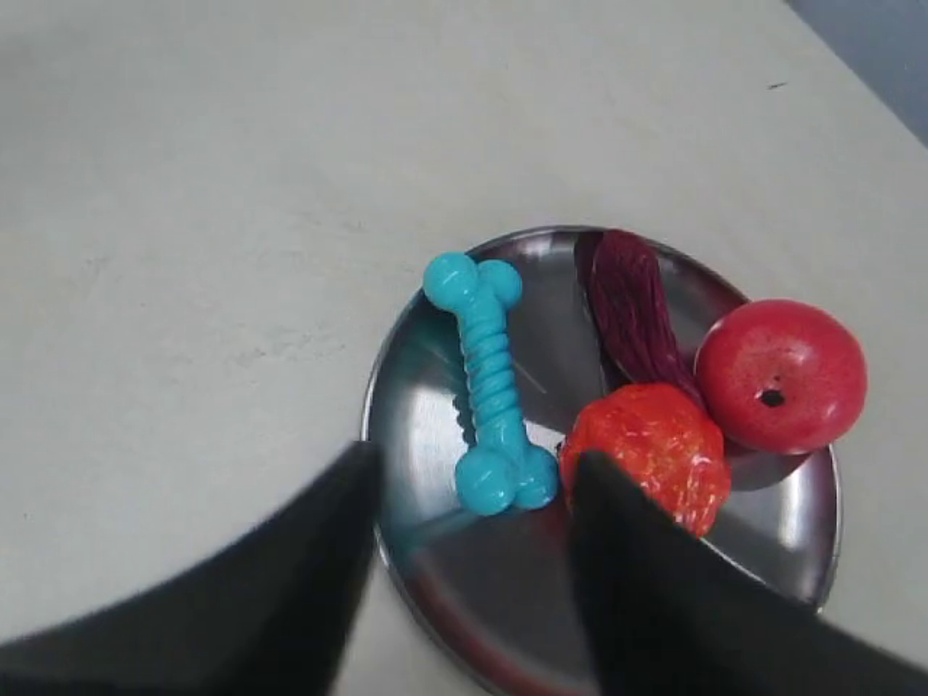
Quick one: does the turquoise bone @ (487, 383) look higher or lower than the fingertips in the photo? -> In the photo, the turquoise bone @ (487, 383) appears higher than the fingertips.
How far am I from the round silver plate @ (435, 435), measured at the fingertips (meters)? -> 0.253 m from the fingertips.
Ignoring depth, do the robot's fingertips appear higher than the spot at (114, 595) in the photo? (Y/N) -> Y.
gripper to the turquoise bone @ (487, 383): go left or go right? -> Easy: right.
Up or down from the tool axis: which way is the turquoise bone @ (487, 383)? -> In the gripper's frame, the vertical direction toward the turquoise bone @ (487, 383) is down.
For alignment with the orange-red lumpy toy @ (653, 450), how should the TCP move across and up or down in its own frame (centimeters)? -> It's 8.9 cm right and 10.0 cm down in the gripper's frame.
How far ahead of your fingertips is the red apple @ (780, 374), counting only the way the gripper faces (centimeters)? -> Around 22.2 cm to go.
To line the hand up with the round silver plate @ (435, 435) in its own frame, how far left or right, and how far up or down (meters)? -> To line the gripper up with the round silver plate @ (435, 435) in its own frame, it should move 0.013 m left and 0.114 m down.
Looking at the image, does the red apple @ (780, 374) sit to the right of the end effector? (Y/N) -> Y
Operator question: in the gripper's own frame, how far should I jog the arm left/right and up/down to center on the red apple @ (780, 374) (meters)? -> The alignment correction needed for the red apple @ (780, 374) in the tool frame is 0.159 m right and 0.078 m down.
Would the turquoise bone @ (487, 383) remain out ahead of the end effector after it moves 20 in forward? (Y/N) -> N
